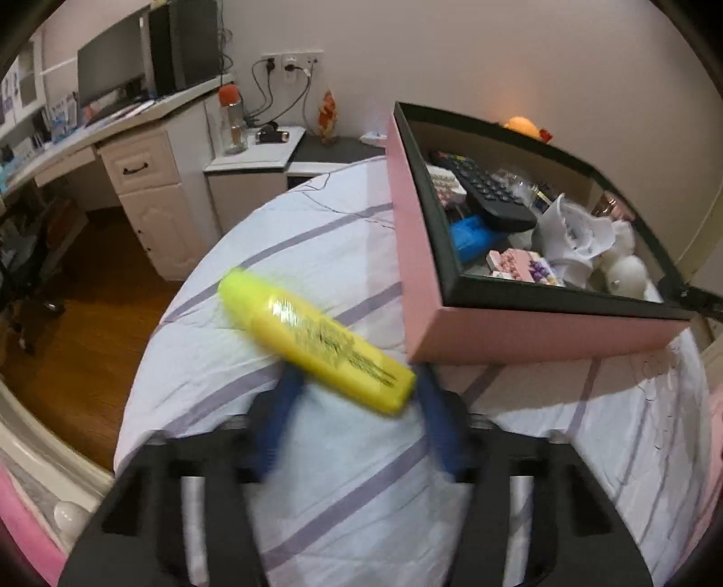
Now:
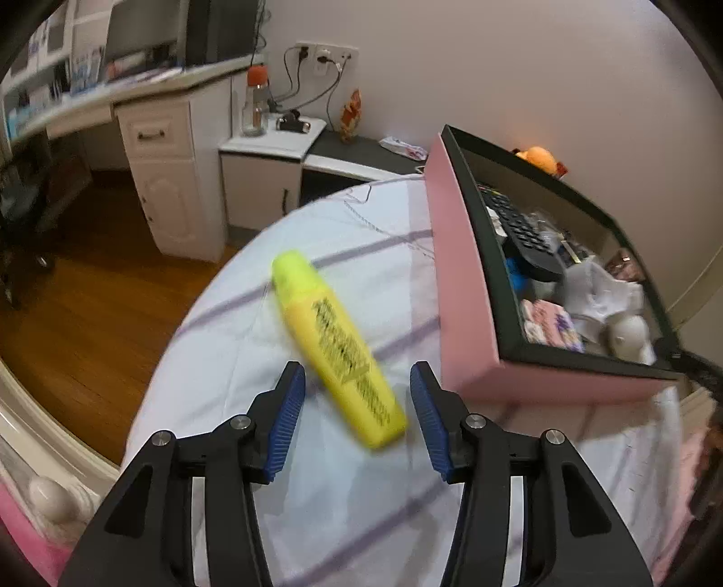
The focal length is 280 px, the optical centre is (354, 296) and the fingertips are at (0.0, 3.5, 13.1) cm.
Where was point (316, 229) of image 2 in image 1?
[273, 220]
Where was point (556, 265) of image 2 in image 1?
[526, 213]
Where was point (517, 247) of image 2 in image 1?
[478, 201]
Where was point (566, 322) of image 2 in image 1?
[545, 268]
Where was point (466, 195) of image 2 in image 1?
[410, 159]
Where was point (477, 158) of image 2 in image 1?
[434, 127]
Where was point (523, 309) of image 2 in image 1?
[489, 260]
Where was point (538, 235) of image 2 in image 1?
[506, 189]
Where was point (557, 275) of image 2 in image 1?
[528, 222]
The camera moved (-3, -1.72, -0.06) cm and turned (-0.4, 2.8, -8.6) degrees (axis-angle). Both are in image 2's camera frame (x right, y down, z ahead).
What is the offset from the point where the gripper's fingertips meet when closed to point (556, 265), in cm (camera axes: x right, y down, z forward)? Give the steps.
Match in image 1: (526, 213)
Lens distortion: too large to triangulate
Estimated depth ≈ 16.0 cm
Right of the camera ≈ 14.4 cm
Down from the camera ≈ -2.3 cm
From the fingertips = (right, down, depth) - fingertips = (14.4, -2.3, 16.0) - (0.0, 3.5, 13.1) = (14.4, -5.8, 2.9) cm
Between the fingers? no
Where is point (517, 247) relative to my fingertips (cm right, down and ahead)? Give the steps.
Match in image 1: (478, 201)
Lens distortion: too large to triangulate
Estimated depth ≈ 16.2 cm
Right of the camera ≈ 10.9 cm
Down from the camera ≈ -3.3 cm
From the fingertips = (right, down, depth) - fingertips = (10.9, -3.3, 16.2) - (0.0, 3.5, 13.1) = (10.9, -6.8, 3.1) cm
Between the fingers? no
